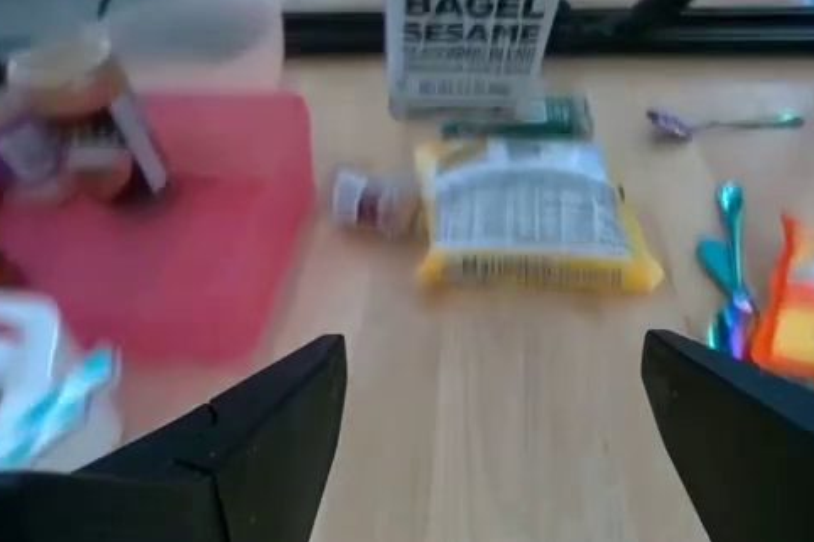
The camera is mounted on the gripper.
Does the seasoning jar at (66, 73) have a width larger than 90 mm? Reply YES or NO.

NO

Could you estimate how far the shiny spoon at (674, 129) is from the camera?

426 mm

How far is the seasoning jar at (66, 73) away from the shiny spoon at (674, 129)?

416 mm

